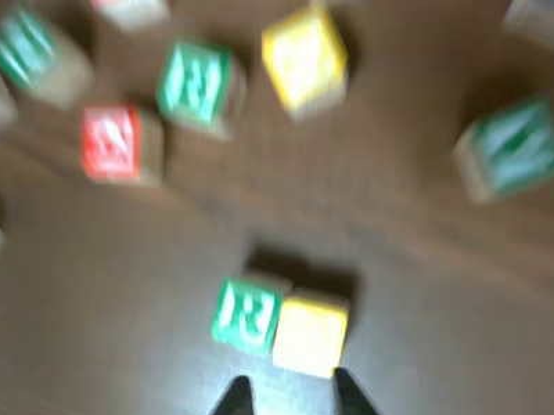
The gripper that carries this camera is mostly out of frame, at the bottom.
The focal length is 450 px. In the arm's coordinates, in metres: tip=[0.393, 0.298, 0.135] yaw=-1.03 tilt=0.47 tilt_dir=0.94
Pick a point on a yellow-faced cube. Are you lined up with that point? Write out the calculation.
Yellow-faced cube: at (313, 323)
Where the gripper would land: (328, 325)
Offset right in the picture ≈ -0.006 m
Offset up in the picture ≈ 0.001 m
Picture right, in the arm's axes = (cos(yaw), sin(yaw)) = (cos(-1.03), sin(-1.03)) = (0.515, -0.857)
Picture up, in the arm's axes = (-sin(yaw), cos(yaw)) = (0.857, 0.515)
Move = offset right · picture right + offset up · picture up = -0.006 · (0.515, -0.857) + 0.001 · (0.857, 0.515) = (-0.002, 0.006) m
Target = tip + move = (0.393, 0.298) + (-0.002, 0.006) = (0.391, 0.304) m
Length of the move = √((-0.002)² + 0.006²) = 0.006 m
Lined up (within 0.02 m)? 0.006 < 0.02, so yes
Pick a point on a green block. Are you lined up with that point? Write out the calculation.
Green block: at (248, 310)
Where the gripper would land: (328, 325)
Offset right in the picture ≈ -0.037 m
Offset up in the picture ≈ 0.006 m
Picture right, in the arm's axes = (cos(yaw), sin(yaw)) = (cos(-1.03), sin(-1.03)) = (0.515, -0.857)
Picture up, in the arm's axes = (-sin(yaw), cos(yaw)) = (0.857, 0.515)
Move = offset right · picture right + offset up · picture up = -0.037 · (0.515, -0.857) + 0.006 · (0.857, 0.515) = (-0.014, 0.035) m
Target = tip + move = (0.393, 0.298) + (-0.014, 0.035) = (0.379, 0.333) m
Length of the move = √((-0.014)² + 0.035²) = 0.038 m
Lined up (within 0.02 m)? 0.038 ≥ 0.02, so no
